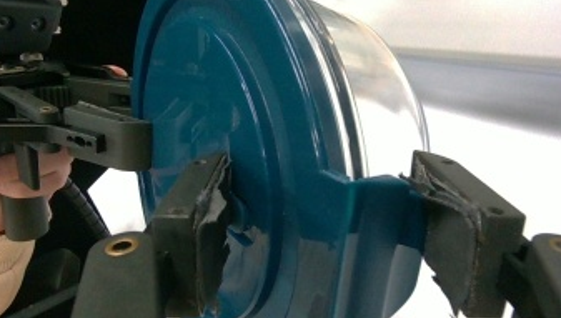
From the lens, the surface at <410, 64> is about 30cm away.
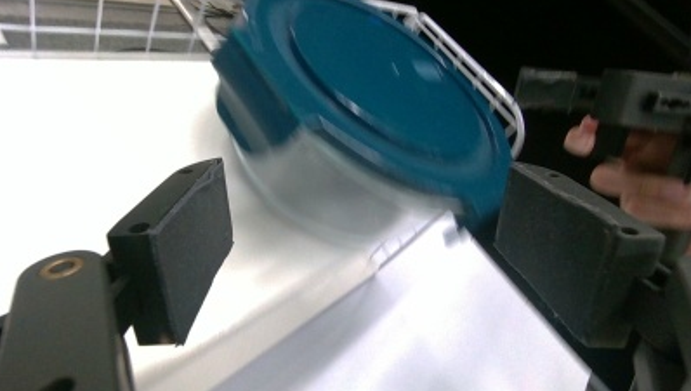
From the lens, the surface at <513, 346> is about 51cm away.
